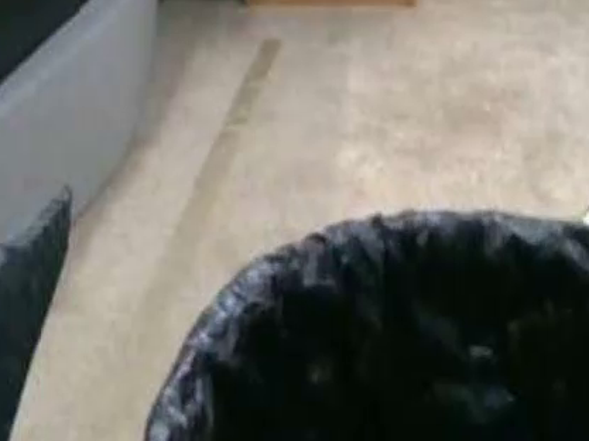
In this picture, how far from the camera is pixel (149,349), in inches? It's roughly 28.7 in from the lens.
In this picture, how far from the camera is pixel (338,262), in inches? It's roughly 13.0 in from the lens.
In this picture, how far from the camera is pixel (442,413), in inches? It's roughly 14.1 in from the lens.
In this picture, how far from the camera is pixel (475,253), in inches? It's roughly 13.4 in from the lens.
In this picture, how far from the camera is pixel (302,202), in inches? It's roughly 37.1 in from the lens.
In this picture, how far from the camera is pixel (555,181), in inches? It's roughly 38.0 in from the lens.
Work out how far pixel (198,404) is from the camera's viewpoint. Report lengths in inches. Pixel (198,404) sits about 10.2 in away.
